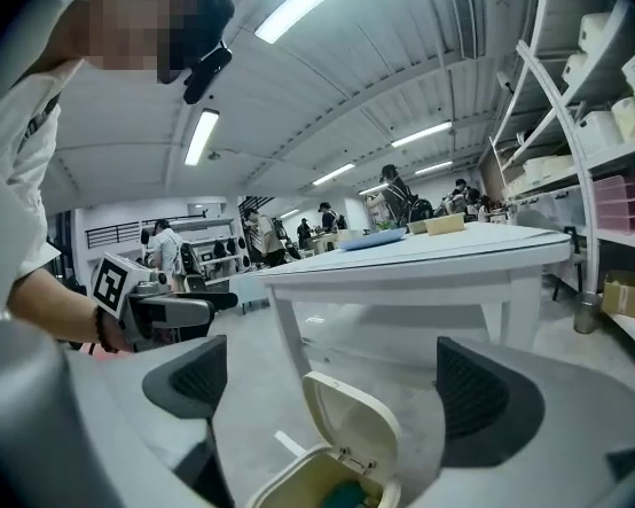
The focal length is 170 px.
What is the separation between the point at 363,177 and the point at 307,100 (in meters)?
3.009

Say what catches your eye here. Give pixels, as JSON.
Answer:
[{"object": "open lid", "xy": [355, 424]}]

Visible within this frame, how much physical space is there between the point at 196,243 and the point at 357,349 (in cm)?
369.5

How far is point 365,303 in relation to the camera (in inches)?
10.67

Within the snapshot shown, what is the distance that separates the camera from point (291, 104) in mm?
2100

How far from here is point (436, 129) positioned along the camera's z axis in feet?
7.853

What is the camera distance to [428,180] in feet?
14.416

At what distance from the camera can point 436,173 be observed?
4227mm

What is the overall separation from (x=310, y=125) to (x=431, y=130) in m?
2.269

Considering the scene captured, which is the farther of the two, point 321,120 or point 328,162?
point 328,162

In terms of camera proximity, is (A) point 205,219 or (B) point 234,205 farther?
(B) point 234,205

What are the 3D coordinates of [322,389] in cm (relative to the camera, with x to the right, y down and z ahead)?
(0.5, 22.4, 24.2)

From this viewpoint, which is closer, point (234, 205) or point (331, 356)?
point (331, 356)

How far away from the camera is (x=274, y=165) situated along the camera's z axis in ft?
11.718

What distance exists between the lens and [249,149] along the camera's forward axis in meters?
2.989

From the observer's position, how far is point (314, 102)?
2129mm

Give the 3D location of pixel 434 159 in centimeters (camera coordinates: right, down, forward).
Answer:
(342.4, -281.5, 410.7)

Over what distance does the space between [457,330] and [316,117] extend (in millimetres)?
3303
